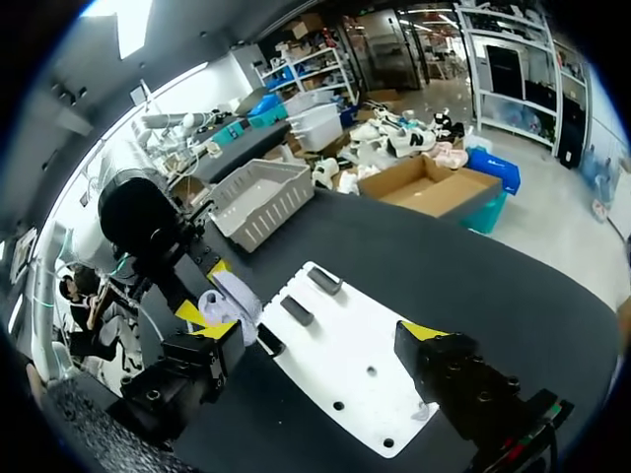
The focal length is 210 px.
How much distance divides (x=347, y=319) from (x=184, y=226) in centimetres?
23.1

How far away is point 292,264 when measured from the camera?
1.275 ft

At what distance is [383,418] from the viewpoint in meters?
0.171

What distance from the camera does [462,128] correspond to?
32.56 inches

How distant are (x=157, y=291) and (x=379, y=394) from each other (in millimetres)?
702

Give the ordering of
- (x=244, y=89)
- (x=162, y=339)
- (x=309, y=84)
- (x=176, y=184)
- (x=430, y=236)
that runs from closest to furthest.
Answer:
(x=430, y=236)
(x=162, y=339)
(x=176, y=184)
(x=309, y=84)
(x=244, y=89)

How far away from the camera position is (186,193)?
2.873m

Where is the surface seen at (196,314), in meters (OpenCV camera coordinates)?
(-0.099, 0.054, 0.140)

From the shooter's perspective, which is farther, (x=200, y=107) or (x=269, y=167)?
(x=200, y=107)

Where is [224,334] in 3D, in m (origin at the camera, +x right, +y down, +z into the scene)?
(-0.043, 0.039, 0.081)

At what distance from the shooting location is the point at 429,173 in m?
0.724

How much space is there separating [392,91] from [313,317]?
9.695ft

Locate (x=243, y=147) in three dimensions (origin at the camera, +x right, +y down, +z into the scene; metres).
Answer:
(-0.553, -0.721, 1.302)

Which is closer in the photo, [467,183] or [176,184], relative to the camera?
[467,183]

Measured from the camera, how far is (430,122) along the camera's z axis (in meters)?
2.164

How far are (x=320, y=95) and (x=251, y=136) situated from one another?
2.196m

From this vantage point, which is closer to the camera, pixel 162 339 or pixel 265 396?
pixel 265 396

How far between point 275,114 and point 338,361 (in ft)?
7.528

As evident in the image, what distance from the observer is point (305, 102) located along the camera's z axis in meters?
2.314

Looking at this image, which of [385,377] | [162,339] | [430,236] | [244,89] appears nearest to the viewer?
[385,377]

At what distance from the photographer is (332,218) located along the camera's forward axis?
0.433 meters

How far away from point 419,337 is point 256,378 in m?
0.282

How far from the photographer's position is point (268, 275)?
392 millimetres
